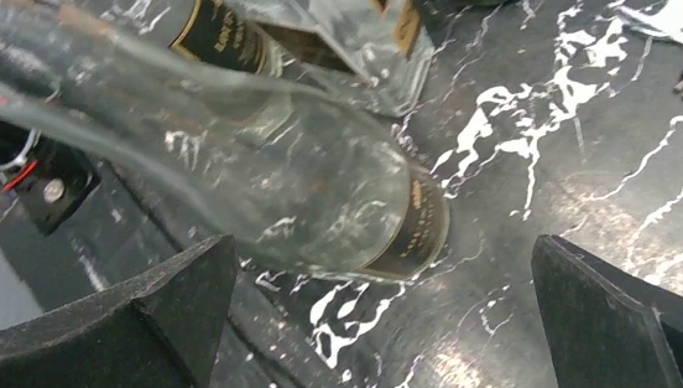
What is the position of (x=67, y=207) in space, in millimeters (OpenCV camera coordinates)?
(-231, 11, 476)

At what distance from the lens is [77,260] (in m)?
0.464

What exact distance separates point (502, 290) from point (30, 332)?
0.283m

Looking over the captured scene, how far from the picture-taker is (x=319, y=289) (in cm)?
37.4

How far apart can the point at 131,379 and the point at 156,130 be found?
0.071 metres

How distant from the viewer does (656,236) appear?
11.64 inches

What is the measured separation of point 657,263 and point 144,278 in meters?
0.285

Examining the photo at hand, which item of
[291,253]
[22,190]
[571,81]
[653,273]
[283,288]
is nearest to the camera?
[291,253]

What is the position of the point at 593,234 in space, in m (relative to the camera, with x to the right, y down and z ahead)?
(0.151, 0.025, 0.309)

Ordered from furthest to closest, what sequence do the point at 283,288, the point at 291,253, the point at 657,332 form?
the point at 283,288 > the point at 291,253 > the point at 657,332

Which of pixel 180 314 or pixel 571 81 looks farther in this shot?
pixel 571 81

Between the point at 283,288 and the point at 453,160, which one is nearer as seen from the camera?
the point at 453,160

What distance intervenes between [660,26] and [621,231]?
130mm

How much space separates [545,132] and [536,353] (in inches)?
5.38

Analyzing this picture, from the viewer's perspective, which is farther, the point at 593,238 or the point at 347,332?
the point at 347,332

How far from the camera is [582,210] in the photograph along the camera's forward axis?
1.032 feet

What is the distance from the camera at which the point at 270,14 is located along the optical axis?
24.6cm

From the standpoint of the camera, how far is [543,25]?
34.6cm

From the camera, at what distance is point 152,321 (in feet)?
0.330

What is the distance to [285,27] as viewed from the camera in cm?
25.7

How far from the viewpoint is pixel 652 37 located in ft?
1.028

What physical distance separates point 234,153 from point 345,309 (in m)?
0.220

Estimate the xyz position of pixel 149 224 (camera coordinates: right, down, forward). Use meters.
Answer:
(-0.153, 0.024, 0.446)
